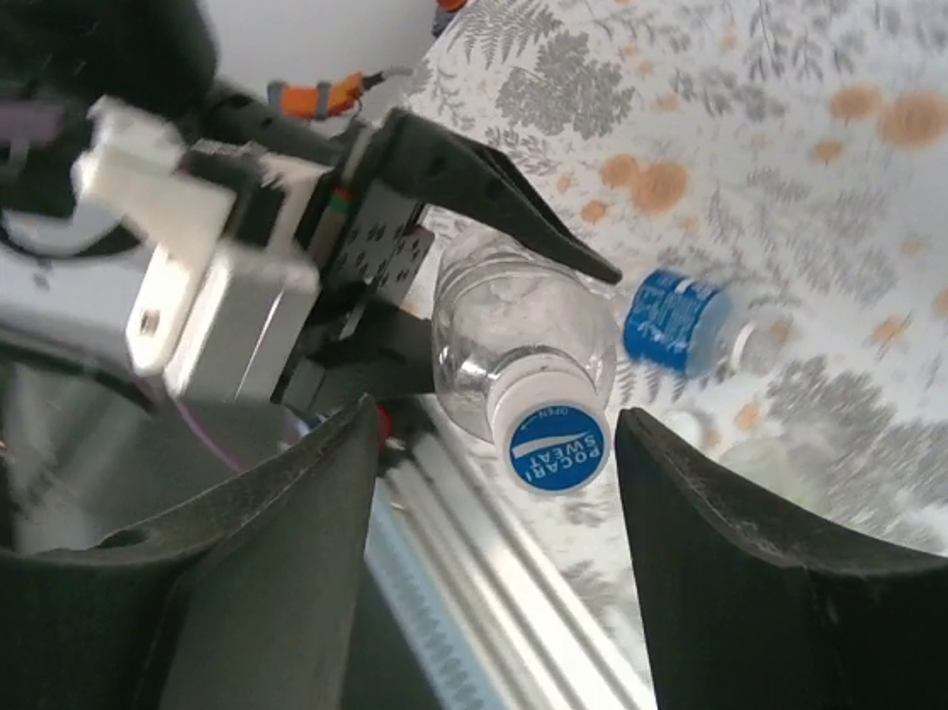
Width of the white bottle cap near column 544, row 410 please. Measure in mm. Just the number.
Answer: 28
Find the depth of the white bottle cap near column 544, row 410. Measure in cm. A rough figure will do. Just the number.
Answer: 17
